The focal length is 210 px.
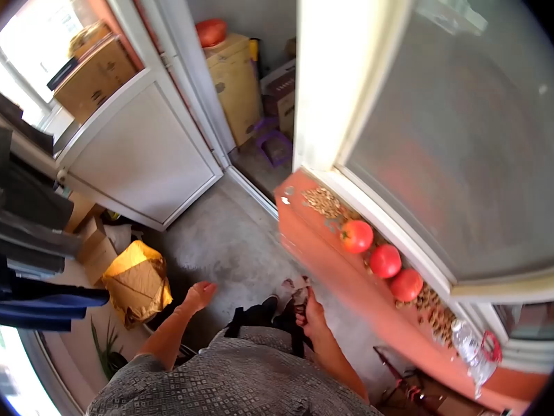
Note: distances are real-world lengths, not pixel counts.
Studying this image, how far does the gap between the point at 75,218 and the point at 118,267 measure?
1.329 ft

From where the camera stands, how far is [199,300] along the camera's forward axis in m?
0.536

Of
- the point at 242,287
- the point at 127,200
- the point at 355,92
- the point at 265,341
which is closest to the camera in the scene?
the point at 355,92

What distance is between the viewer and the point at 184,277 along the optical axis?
4.714 ft

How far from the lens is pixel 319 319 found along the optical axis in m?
0.488

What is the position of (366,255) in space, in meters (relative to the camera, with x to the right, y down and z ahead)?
(0.210, 0.111, 0.459)

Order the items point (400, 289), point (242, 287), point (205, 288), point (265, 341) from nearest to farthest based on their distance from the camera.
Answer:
point (400, 289) < point (265, 341) < point (205, 288) < point (242, 287)

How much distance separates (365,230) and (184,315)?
483 mm

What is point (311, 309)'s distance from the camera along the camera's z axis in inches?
20.38

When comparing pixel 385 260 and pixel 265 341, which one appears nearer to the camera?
pixel 385 260

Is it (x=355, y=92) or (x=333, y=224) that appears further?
(x=333, y=224)

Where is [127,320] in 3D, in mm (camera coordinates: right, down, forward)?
(-754, 572, 771)

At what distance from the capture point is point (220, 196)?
162.2 centimetres

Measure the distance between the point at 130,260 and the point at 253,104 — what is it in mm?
1195

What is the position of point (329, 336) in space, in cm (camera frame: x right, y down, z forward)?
(13.5, 32.4, 45.5)

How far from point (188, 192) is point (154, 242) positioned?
1.796 ft

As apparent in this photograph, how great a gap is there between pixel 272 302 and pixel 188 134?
1173 mm

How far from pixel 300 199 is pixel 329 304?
3.812ft

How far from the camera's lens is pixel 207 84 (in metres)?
0.897

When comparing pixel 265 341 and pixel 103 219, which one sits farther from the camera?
pixel 103 219

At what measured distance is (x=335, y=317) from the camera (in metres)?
1.359

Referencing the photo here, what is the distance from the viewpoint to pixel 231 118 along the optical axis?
4.417 ft

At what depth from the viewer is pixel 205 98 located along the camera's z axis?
0.947 meters
